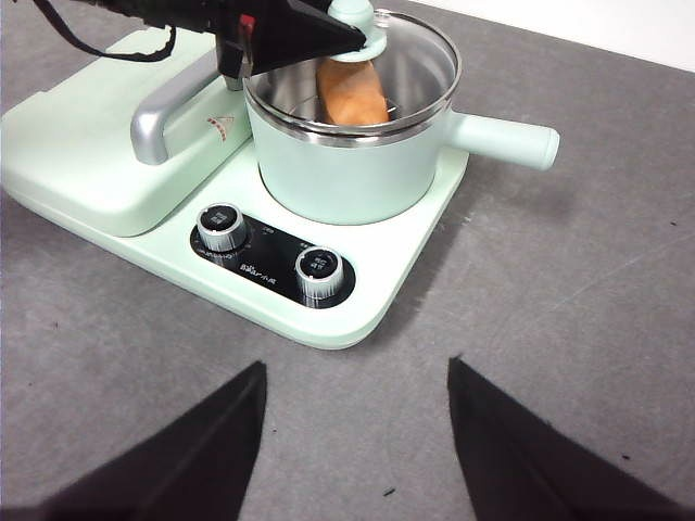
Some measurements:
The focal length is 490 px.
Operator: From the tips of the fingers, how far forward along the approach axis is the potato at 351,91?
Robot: approximately 10.7 in
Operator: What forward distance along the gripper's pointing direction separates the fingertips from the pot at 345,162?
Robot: approximately 9.1 in
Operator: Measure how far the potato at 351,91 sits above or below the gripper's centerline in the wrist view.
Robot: up: 2.2 in
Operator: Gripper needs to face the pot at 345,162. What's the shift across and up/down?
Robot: left: 0.3 in / up: 0.5 in
